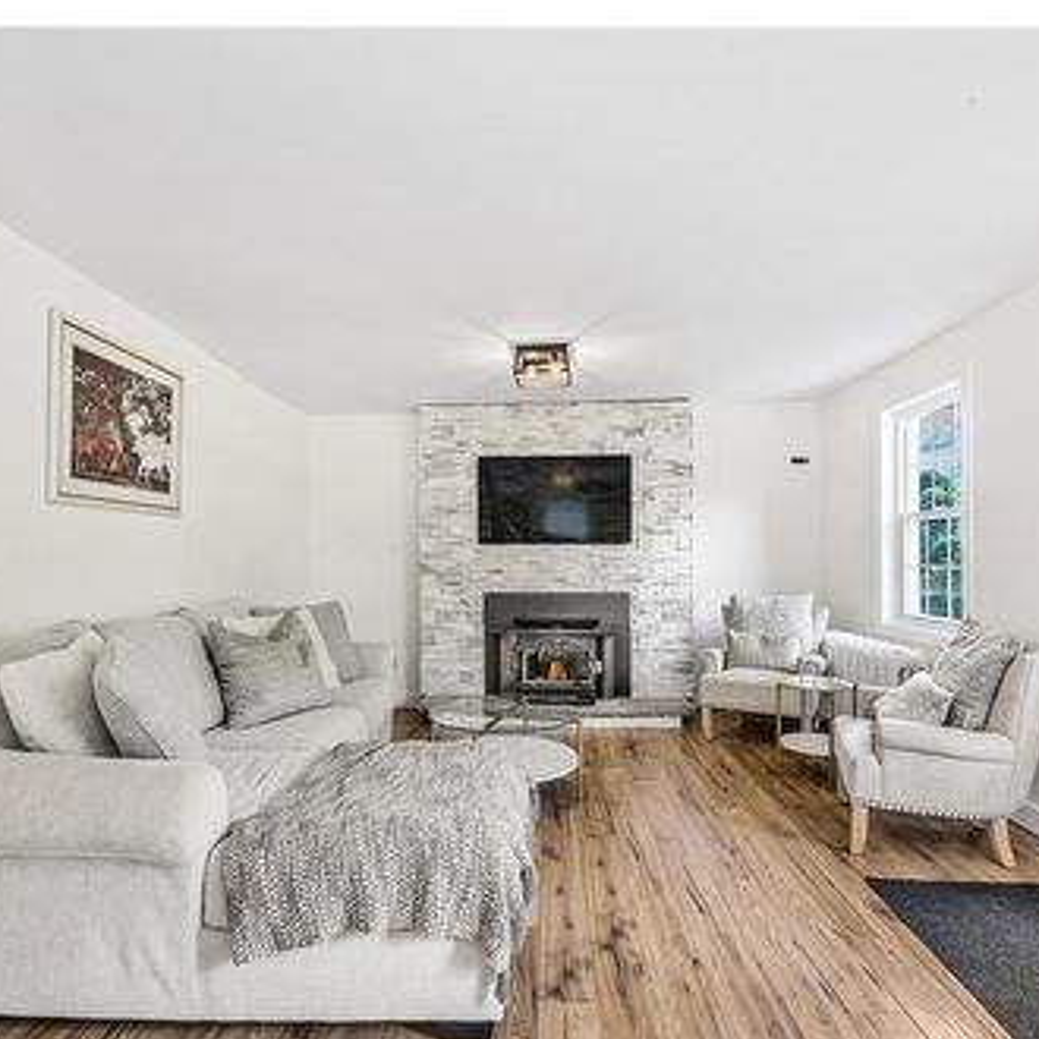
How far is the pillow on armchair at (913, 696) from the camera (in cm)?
279.5
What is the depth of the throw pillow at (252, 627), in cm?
329.3
